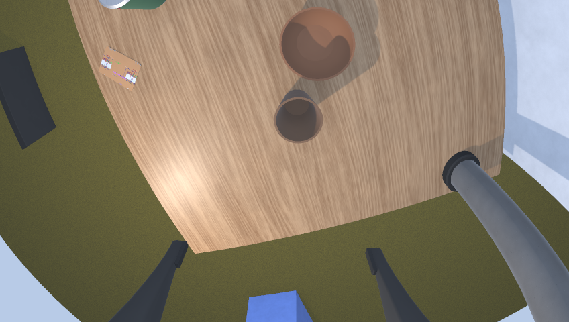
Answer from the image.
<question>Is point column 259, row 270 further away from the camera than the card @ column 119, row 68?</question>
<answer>Yes.</answer>
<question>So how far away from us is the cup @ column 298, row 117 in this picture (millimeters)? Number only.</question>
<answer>427</answer>
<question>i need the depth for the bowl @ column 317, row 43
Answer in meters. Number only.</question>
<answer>0.378</answer>
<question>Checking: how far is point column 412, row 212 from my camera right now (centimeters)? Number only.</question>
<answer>166.1</answer>
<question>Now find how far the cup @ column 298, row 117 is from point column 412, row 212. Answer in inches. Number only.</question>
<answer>61.5</answer>
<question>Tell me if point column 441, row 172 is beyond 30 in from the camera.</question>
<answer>No.</answer>
